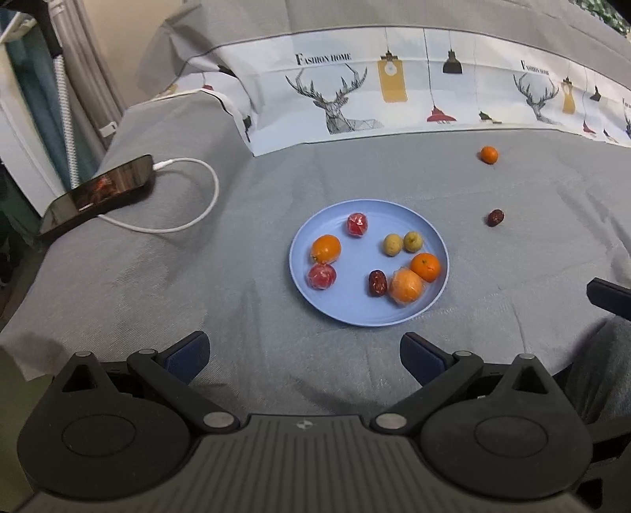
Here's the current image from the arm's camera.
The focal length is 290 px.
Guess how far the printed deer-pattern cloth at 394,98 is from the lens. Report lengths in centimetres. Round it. about 60cm
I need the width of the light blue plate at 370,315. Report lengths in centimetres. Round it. about 20cm
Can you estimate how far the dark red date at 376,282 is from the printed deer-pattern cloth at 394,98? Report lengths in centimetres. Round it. about 51cm
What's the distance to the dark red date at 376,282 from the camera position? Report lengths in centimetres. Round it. about 33cm
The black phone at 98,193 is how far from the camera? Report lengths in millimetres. about 259mm
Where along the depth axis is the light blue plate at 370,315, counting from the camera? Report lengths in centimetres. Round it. about 32cm
